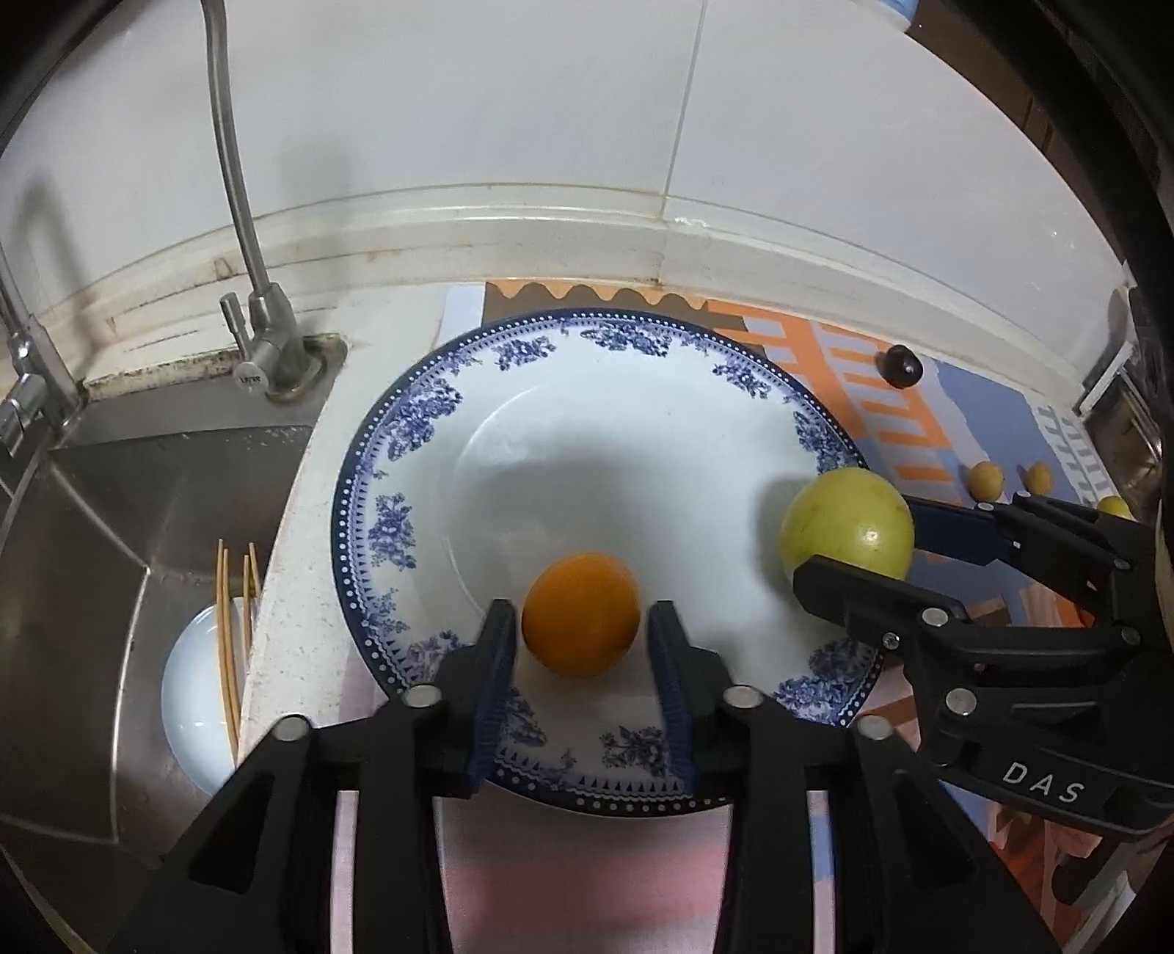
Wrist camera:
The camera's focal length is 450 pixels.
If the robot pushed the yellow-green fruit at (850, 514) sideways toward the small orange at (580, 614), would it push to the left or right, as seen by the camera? left
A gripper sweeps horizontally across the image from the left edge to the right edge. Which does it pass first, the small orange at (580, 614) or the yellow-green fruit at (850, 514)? the small orange
